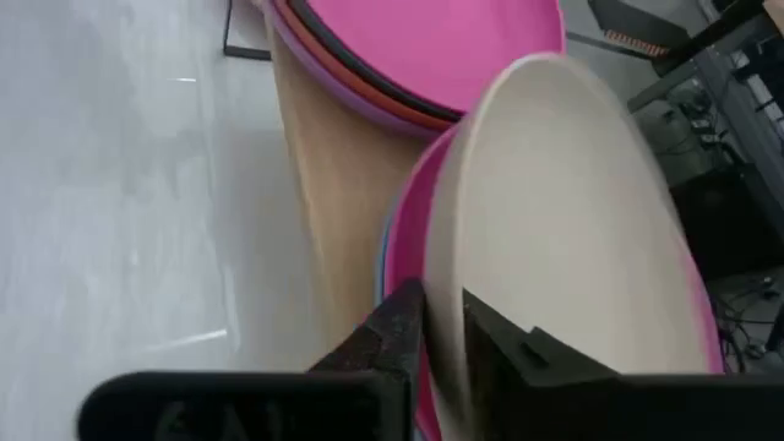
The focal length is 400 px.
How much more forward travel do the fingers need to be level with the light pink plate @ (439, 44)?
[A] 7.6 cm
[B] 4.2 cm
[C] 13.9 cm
[C]
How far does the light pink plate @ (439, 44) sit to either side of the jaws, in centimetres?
Right 1.4 cm
